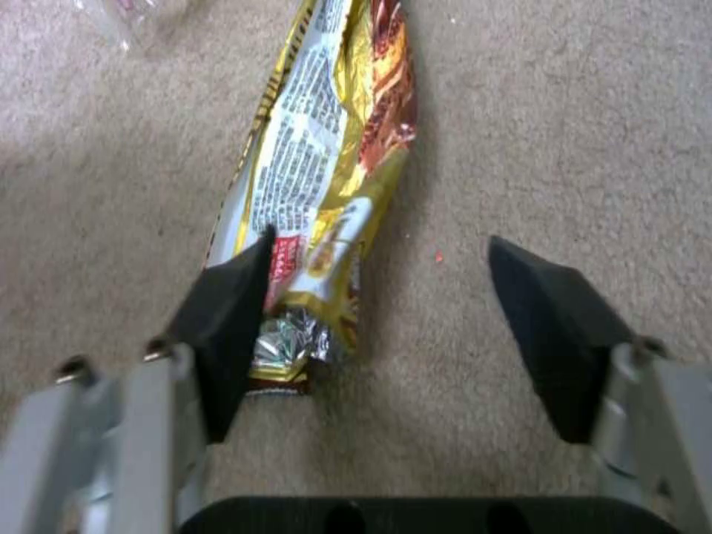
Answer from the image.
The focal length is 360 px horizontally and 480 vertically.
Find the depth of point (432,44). 18.8 centimetres.
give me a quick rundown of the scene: A crumpled gold, white and brown food wrapper lies on a beige-grey carpet, partly behind the left finger of an open gripper. There's a tiny red speck on the carpet between the fingers. A bit of clear plastic is visible at the top left.
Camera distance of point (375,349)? 14.9 centimetres.
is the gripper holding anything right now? No, the jaws are open with nothing gripped between them.
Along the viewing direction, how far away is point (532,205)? 15.3 centimetres.
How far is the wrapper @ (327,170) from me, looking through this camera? 15.9 centimetres.
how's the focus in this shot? A bit soft overall, with the gripper blurry up close.
